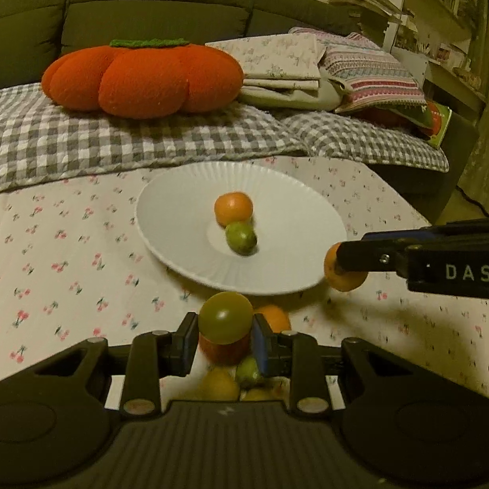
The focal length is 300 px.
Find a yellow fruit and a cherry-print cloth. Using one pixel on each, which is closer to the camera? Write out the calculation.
Yellow fruit: at (234, 206), depth: about 29.9 cm
Cherry-print cloth: at (21, 274), depth: about 23.4 cm
Depths: 23.4 < 29.9
Closer: cherry-print cloth
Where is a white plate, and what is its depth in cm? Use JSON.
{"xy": [296, 224], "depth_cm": 32.2}
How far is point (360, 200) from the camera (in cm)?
42.2
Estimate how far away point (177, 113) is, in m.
0.440
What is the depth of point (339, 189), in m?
0.440
